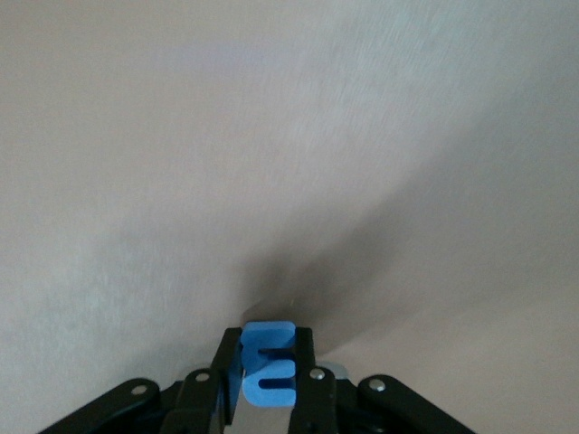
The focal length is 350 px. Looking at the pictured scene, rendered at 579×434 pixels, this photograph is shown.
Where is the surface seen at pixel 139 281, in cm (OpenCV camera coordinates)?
(-7.3, 3.0, 16.8)

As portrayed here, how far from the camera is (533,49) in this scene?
0.151 meters

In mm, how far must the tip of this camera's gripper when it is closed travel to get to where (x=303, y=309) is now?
23

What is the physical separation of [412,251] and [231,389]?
0.098 metres

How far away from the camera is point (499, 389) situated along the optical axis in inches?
6.67

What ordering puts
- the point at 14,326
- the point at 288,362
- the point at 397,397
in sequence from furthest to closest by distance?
the point at 14,326, the point at 288,362, the point at 397,397

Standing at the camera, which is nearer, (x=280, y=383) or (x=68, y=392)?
(x=280, y=383)

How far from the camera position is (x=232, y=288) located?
0.167 m

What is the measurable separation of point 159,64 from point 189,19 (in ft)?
0.078

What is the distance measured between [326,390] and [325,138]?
0.102 meters

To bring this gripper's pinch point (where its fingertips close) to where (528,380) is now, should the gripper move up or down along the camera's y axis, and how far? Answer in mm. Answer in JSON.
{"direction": "down", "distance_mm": 19}

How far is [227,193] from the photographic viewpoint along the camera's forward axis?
0.530 ft

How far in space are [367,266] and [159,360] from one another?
112 mm

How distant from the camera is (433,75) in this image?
15.3 centimetres

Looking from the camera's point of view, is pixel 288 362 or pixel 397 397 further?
pixel 288 362

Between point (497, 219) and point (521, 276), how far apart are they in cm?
3.0

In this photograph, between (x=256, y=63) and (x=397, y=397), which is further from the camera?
(x=256, y=63)

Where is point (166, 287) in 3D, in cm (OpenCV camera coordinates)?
(-6.0, 3.3, 16.8)

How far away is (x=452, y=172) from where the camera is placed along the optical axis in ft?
0.518

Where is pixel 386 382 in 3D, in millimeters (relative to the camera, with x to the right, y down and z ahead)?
(30, 51, 109)

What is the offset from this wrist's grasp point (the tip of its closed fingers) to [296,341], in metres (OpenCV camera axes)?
(0.013, -0.009, -0.018)

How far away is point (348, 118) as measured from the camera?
0.156 metres

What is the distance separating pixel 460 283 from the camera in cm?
16.4

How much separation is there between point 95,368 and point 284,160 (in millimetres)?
140

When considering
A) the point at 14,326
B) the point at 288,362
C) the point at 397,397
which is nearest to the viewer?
the point at 397,397

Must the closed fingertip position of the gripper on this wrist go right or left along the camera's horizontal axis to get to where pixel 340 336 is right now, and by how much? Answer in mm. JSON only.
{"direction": "right", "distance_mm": 34}

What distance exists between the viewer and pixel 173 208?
0.163 metres
